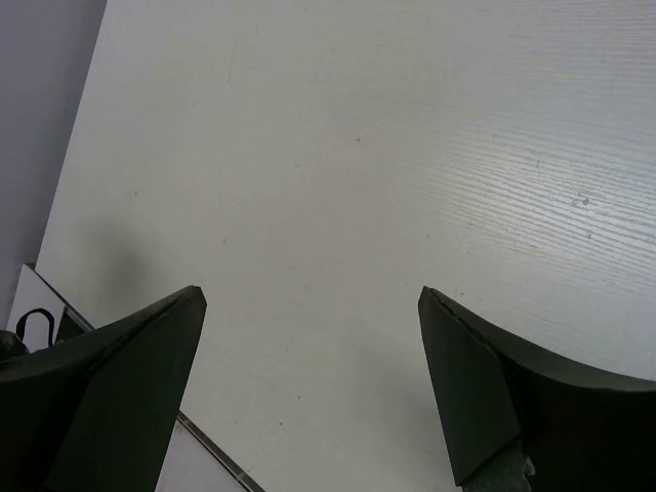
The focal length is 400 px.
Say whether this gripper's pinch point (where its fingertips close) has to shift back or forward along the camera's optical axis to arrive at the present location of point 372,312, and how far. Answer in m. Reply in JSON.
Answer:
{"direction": "forward", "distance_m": 0.189}

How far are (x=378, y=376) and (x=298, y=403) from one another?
0.293 feet

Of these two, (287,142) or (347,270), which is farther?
(287,142)

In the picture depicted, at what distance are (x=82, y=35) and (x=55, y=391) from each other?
835mm

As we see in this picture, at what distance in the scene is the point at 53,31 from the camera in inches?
26.02

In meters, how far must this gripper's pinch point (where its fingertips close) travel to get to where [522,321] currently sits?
0.190

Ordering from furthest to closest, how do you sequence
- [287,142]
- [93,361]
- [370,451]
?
1. [287,142]
2. [370,451]
3. [93,361]

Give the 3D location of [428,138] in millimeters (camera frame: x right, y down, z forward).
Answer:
(82, -92, 325)

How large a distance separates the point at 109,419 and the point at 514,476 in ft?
0.277

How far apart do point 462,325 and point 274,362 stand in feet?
1.025

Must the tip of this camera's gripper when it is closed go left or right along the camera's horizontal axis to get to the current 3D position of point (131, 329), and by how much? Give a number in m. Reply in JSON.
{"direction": "left", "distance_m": 0.042}

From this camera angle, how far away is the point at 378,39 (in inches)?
14.22

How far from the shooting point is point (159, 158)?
535 millimetres

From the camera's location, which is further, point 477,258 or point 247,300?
point 247,300

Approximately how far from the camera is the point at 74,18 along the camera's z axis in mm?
676

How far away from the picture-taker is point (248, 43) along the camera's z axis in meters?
0.458

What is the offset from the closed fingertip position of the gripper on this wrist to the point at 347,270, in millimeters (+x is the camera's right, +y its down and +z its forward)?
(24, -1, 206)

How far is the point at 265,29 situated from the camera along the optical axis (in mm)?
445

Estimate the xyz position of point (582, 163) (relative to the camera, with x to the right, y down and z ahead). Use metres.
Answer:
(0.169, -0.059, 0.264)

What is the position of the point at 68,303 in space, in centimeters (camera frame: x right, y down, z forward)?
(-41.7, 8.3, 63.7)

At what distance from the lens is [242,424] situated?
0.406m

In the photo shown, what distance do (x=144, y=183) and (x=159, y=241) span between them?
9.3 centimetres

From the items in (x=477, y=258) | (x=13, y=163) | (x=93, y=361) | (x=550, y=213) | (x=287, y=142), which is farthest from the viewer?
(x=13, y=163)

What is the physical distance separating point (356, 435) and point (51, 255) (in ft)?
2.073

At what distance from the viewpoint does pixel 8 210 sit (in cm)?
69.7

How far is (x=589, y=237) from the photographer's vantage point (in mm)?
257

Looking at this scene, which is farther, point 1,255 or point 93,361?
point 1,255
